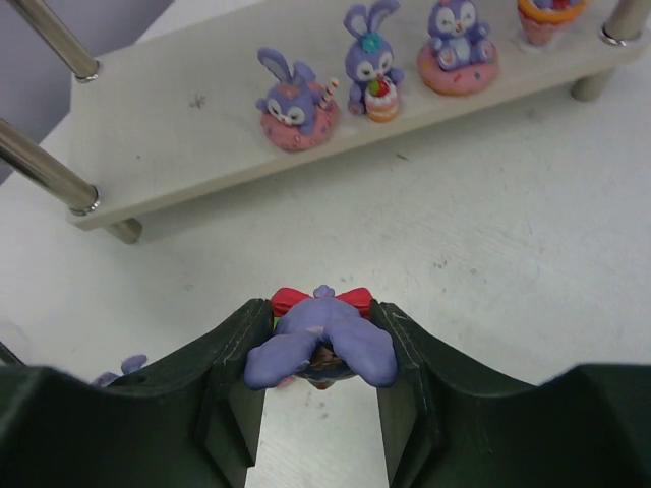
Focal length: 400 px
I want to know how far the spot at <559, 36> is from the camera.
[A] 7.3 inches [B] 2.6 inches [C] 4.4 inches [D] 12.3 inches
[D]
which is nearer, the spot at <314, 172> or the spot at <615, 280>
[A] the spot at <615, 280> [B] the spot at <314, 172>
[A]
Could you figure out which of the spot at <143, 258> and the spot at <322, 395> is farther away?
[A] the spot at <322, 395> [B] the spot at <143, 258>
[B]
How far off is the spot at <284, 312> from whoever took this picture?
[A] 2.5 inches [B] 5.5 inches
[B]
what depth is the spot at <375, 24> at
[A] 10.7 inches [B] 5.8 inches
[A]
